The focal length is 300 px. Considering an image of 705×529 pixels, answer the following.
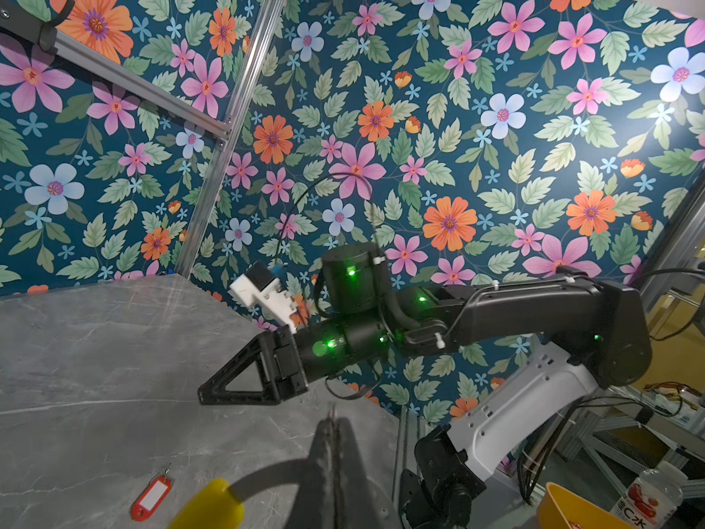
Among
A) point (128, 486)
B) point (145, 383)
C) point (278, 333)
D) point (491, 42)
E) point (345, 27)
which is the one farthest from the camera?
point (345, 27)

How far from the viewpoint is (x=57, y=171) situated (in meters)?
0.492

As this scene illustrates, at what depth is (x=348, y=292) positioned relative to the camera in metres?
0.315

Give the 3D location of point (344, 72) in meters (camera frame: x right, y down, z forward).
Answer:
(-0.022, -0.447, 0.740)

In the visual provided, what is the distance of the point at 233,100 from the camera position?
2.556 ft

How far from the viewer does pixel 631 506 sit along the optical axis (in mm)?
672

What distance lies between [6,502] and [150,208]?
1.890 feet

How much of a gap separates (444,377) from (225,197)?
75.0 cm

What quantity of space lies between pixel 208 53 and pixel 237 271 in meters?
0.508

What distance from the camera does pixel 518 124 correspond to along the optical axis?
2.190 ft

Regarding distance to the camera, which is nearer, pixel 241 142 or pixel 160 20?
pixel 160 20

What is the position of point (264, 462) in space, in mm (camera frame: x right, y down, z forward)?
(-135, 280, 437)

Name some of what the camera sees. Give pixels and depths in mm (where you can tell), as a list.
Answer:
- red-tagged key (151, 497): 323 mm
- yellow sleeve (209, 508)

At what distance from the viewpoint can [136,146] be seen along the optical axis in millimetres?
602

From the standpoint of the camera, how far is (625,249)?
0.647 meters

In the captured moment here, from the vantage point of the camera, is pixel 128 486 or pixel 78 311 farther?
pixel 78 311

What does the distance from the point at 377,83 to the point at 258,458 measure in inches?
30.33

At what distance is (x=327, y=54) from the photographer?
0.747 m
